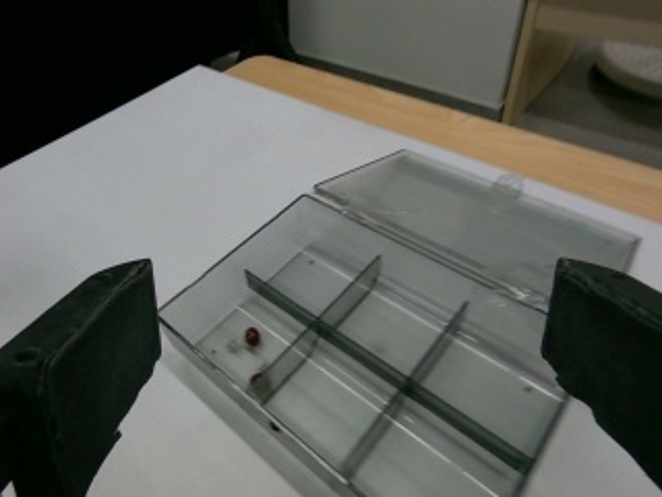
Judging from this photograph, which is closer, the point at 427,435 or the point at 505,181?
the point at 427,435

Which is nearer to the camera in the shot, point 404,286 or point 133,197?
point 404,286

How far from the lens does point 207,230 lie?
341mm

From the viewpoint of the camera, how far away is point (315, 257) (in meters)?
0.312

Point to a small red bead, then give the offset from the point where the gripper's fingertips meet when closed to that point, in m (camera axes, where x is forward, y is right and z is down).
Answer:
(253,336), offset (0.151, -0.050, 0.045)

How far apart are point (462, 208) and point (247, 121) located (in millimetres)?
238

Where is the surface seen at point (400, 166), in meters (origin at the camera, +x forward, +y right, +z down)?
(0.367, 0.056, -0.066)

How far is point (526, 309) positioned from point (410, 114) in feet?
0.995

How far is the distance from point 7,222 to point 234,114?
0.230 meters

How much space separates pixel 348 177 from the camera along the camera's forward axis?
1.072 ft

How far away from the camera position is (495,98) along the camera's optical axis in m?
1.418

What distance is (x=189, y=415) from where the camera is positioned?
0.784 ft

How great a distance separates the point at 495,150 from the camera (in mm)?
423

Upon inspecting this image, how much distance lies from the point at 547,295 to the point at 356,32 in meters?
1.452

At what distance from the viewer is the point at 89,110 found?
810 millimetres

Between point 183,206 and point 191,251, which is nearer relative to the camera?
point 191,251

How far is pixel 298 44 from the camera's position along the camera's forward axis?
5.289 feet

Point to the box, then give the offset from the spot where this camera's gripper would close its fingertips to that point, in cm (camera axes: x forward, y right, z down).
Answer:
(412,351), offset (14.5, 4.2, 5.2)

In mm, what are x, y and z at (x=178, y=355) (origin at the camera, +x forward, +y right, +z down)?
(265, -91, 64)
